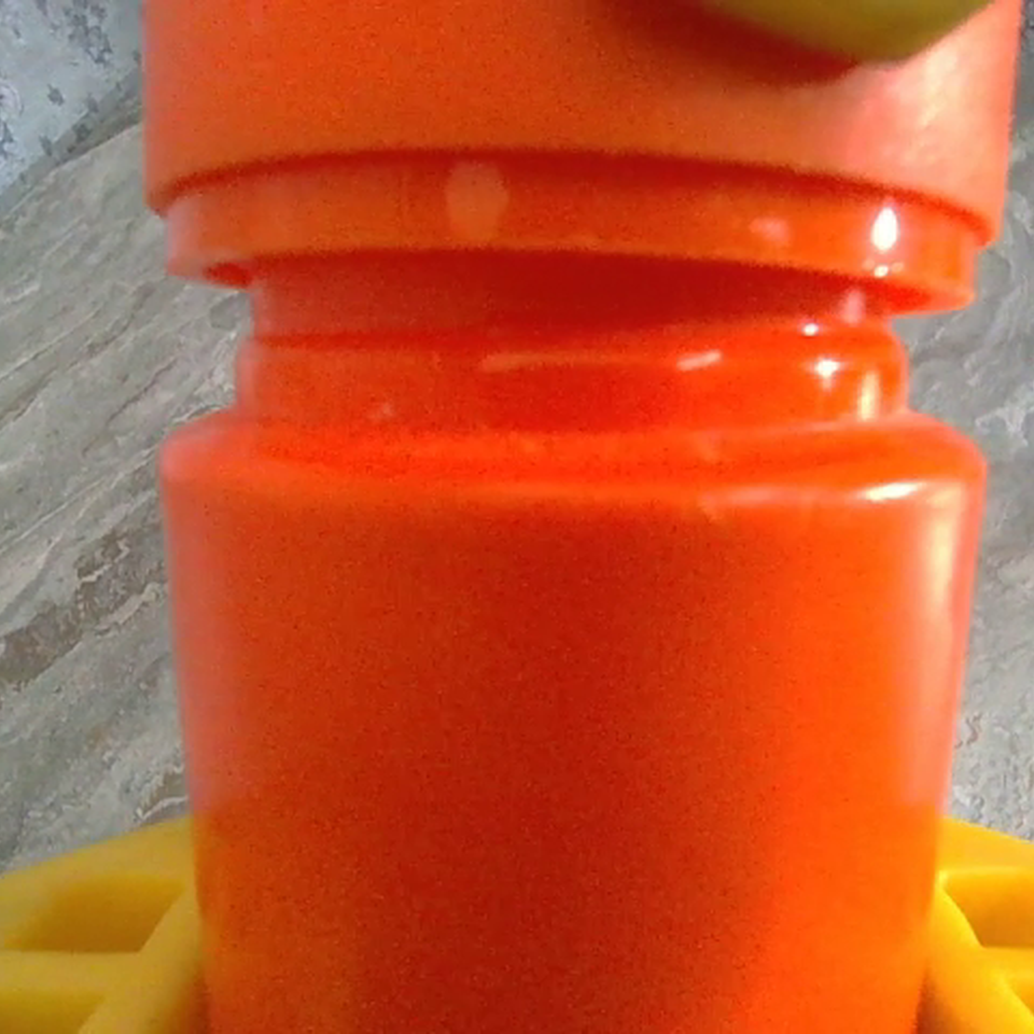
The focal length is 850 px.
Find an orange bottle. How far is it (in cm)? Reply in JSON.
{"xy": [574, 533], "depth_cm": 4.4}
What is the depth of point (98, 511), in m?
0.368
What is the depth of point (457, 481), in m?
0.045
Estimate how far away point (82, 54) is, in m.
0.578
